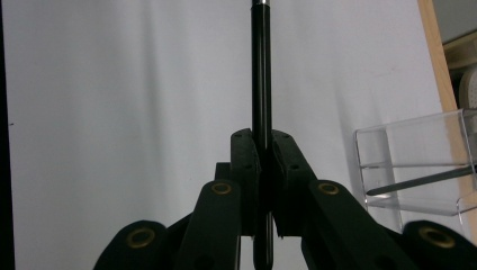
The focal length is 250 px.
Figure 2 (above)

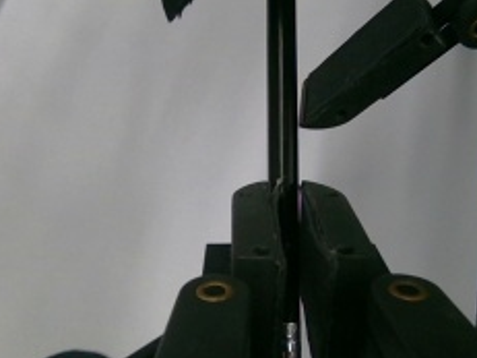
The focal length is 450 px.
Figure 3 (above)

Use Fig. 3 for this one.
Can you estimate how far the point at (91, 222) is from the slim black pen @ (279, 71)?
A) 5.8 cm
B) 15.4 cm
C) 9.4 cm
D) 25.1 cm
B
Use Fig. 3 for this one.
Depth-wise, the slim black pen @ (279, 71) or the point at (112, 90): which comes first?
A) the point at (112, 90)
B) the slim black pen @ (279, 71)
B
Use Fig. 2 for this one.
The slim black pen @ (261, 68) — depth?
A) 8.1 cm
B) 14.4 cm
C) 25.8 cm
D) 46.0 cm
A
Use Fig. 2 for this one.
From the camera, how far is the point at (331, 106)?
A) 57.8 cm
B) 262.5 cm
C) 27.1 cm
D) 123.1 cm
C
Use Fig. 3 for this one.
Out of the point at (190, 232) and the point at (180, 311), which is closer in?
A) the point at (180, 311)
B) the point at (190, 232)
A
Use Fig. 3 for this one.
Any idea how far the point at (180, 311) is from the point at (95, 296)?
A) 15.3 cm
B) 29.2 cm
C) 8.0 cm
A
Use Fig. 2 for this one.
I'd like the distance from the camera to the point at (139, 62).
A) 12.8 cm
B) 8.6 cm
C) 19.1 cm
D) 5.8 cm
C
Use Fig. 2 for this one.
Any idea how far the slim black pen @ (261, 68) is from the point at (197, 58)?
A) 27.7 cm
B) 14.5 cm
B
